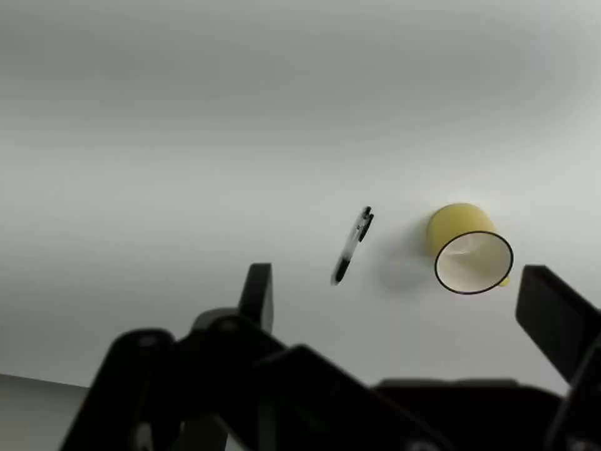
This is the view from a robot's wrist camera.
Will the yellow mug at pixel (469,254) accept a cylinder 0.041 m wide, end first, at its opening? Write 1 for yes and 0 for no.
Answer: 1
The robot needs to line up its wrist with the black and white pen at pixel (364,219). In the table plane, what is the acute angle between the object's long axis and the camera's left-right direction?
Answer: 71 degrees
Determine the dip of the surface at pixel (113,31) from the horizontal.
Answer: 0 degrees
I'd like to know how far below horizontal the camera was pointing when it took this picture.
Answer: 58 degrees
